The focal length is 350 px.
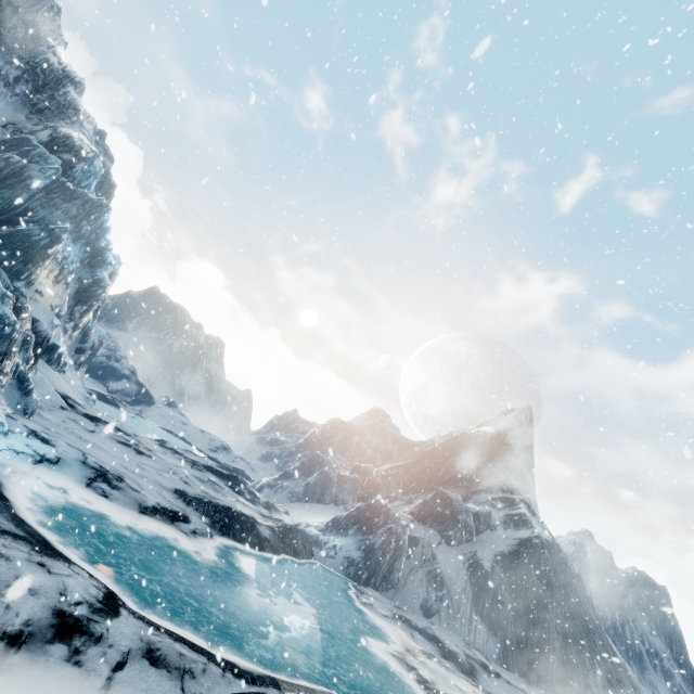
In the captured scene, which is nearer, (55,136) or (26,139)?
(26,139)

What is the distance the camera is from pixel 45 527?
8273 mm

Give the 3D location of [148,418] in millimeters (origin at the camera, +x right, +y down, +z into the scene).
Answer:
(-31001, 11066, 54062)

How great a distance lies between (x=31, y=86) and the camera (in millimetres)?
30094

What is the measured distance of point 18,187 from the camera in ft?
81.0

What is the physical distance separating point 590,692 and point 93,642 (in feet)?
106

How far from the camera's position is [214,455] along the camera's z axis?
56656mm

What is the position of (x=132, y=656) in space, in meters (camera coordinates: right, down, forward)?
(-3.43, 4.96, 5.55)

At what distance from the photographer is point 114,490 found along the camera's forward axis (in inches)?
492

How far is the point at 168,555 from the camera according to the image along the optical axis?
433 inches

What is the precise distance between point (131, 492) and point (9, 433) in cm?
441

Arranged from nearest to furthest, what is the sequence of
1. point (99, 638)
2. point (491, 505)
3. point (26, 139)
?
point (99, 638) < point (26, 139) < point (491, 505)

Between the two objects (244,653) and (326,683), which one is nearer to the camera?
(244,653)

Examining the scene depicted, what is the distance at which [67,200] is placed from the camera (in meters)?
27.8

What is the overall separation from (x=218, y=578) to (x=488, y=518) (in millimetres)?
32860

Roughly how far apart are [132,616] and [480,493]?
4411 centimetres

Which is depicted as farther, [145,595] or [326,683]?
[326,683]

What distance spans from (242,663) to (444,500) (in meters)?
31.2

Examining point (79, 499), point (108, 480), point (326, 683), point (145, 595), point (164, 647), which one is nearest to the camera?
point (164, 647)

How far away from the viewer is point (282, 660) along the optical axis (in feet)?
29.9

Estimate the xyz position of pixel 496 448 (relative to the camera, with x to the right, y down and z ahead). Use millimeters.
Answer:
(23149, 15742, 53875)

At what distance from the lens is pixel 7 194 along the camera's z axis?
24203 mm

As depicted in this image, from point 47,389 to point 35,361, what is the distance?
1815mm
